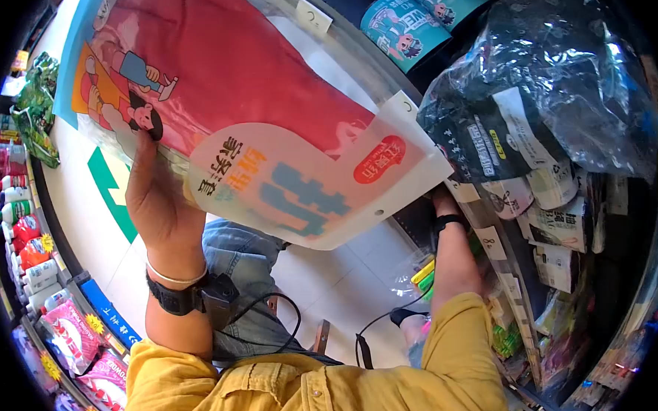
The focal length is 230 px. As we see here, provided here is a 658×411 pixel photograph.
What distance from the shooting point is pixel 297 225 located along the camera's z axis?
202 mm

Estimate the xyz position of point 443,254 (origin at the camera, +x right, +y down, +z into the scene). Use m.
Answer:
(0.210, 0.092, 0.375)

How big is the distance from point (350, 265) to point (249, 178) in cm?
60.1

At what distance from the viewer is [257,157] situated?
0.463 feet

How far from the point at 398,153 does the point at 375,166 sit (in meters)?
0.021

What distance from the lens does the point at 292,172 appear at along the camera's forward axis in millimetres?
157

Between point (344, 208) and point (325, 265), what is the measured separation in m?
0.534

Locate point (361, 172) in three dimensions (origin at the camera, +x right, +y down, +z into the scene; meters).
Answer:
(0.025, -0.025, 0.172)

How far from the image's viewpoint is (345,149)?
155 millimetres

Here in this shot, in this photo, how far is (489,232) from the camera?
29.1 centimetres

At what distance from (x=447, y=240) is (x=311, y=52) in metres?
0.386

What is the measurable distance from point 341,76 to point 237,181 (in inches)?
4.32

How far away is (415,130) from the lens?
0.519ft

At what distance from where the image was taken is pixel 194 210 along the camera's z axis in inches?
6.35

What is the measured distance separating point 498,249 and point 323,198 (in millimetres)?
314

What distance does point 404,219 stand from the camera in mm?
538

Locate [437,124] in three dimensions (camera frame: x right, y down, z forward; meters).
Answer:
(0.102, -0.075, 0.187)

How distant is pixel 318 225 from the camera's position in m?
0.207
